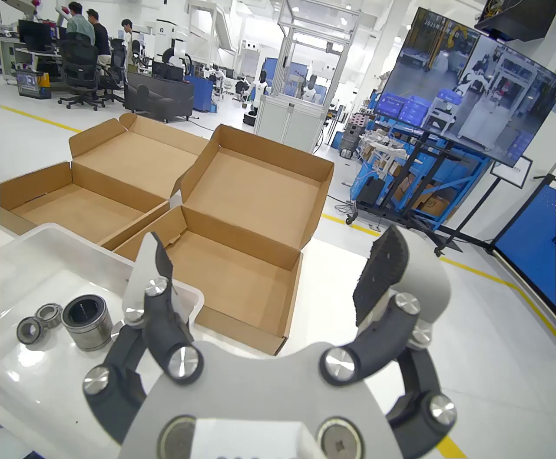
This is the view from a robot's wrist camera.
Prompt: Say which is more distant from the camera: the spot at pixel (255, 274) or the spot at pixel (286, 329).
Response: spot at pixel (255, 274)

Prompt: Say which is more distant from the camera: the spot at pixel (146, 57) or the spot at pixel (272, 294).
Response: spot at pixel (146, 57)

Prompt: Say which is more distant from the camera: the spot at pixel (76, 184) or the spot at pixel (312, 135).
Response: spot at pixel (312, 135)

